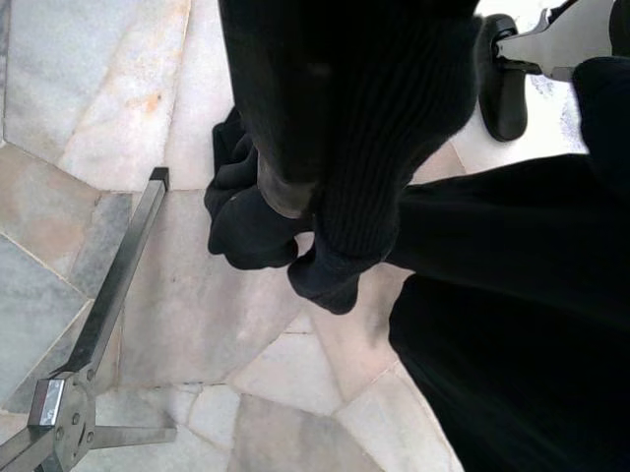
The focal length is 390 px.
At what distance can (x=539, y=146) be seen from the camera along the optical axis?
0.637 m

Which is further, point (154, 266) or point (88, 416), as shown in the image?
point (154, 266)

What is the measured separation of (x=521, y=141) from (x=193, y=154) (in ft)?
1.717

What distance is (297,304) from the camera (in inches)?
24.99

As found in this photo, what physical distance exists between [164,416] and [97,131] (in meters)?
0.460

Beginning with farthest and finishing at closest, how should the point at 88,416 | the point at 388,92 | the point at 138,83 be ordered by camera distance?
the point at 138,83, the point at 88,416, the point at 388,92

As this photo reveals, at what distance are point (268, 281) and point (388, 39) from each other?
574mm

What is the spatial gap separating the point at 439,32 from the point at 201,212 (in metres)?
0.574

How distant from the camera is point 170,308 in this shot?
2.013 ft

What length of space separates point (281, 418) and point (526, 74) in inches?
27.14

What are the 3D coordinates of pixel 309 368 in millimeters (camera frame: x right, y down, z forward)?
(-12, 209, 647)

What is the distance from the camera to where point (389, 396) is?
663 millimetres

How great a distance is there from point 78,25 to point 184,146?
9.00 inches

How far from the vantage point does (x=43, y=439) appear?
0.896 feet

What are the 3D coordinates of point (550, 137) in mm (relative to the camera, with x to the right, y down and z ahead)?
(384, -173, 638)

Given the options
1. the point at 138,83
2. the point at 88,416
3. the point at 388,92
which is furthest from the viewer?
the point at 138,83

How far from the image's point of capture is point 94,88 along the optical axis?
576 millimetres

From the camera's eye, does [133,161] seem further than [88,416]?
Yes

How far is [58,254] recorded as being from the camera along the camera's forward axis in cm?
59.1

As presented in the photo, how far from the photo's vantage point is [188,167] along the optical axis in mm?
596

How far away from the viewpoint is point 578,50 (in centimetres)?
39.9

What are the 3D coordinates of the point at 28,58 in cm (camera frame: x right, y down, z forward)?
(-42.1, -26.9, 56.5)

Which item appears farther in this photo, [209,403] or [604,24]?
[209,403]
